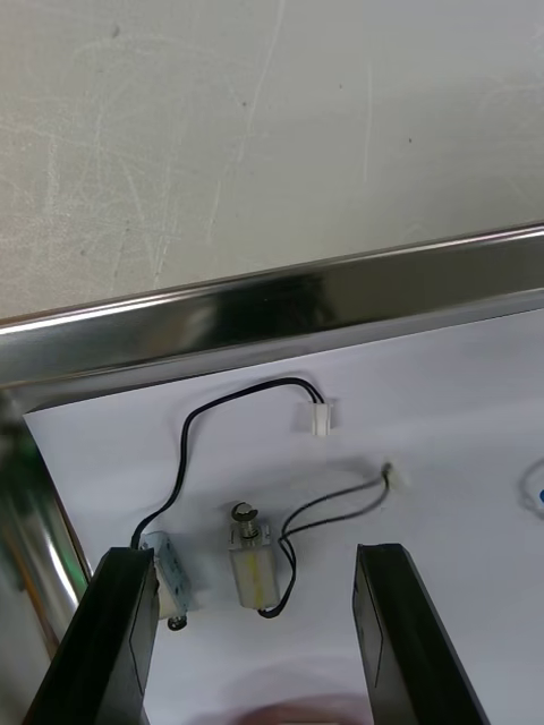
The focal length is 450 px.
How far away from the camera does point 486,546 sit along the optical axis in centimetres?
12.8

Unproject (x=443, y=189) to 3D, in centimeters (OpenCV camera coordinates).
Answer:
(4.2, -3.7, 10.1)

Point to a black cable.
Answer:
[229,397]

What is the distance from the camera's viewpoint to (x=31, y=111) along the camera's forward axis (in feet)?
0.307

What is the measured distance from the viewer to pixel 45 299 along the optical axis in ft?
0.345

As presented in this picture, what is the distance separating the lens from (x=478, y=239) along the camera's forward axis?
0.076 meters

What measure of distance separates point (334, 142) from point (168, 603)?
0.122 meters

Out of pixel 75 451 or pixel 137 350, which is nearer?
pixel 137 350

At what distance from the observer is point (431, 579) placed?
13.0 cm

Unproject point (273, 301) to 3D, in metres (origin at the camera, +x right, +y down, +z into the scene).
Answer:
(0.002, -0.009, 0.077)

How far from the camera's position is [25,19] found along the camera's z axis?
8.9cm

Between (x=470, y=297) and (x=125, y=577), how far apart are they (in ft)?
0.284

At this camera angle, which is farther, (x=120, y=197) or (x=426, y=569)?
(x=426, y=569)

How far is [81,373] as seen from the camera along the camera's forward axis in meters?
0.080

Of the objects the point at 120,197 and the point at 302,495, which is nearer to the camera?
the point at 120,197

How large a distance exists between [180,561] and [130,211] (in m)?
0.095

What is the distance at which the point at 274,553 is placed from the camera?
12.6cm

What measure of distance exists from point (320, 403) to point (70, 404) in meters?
0.063
